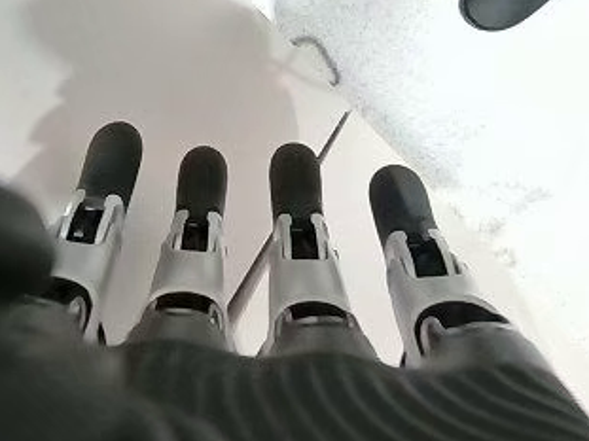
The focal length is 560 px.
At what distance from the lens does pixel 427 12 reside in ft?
1.768

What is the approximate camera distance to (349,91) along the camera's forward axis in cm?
57.2

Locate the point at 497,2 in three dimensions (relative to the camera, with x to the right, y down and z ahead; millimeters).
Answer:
(171, -187, 503)

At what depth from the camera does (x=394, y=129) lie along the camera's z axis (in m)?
0.575

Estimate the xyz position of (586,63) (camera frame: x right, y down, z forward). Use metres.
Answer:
(0.253, -0.140, 0.534)

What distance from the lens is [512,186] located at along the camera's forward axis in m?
0.575

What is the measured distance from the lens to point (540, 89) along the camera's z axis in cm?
54.6

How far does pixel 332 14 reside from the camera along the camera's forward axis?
552 millimetres

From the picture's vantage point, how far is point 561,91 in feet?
1.786

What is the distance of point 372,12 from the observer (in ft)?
1.792

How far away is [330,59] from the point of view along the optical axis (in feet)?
1.860
